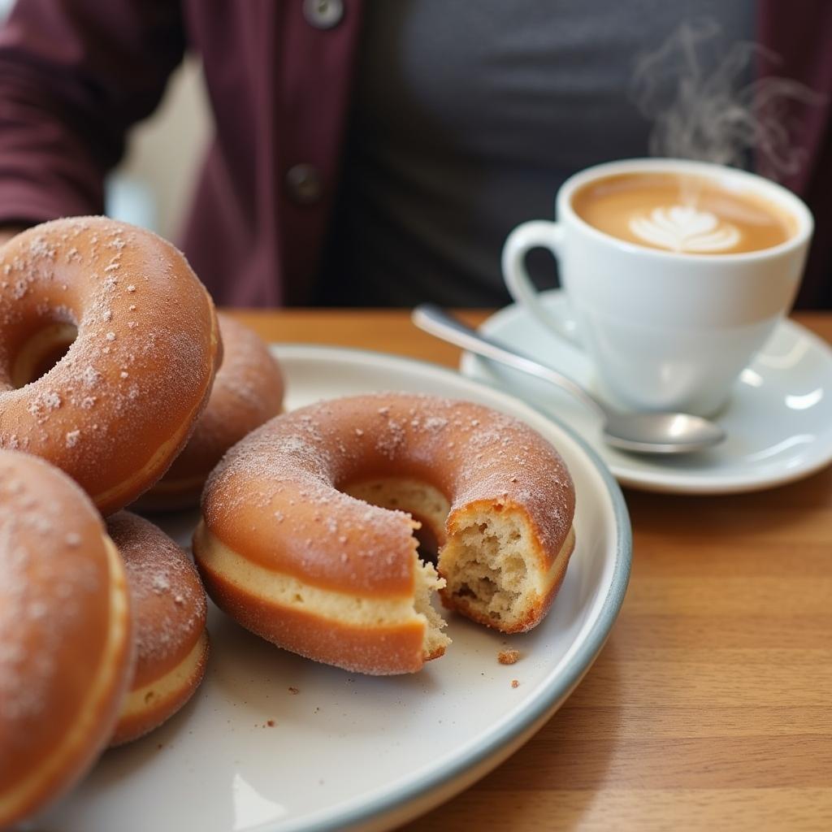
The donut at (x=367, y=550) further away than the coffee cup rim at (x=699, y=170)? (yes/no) No
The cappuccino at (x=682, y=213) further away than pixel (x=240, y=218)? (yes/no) No
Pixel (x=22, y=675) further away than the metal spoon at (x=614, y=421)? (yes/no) No
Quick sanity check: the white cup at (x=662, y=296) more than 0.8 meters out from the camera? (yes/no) No
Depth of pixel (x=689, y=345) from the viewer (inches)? The camera is 19.3 inches from pixel (x=689, y=345).
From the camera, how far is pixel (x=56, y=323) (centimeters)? Maybe 42.3 centimeters.
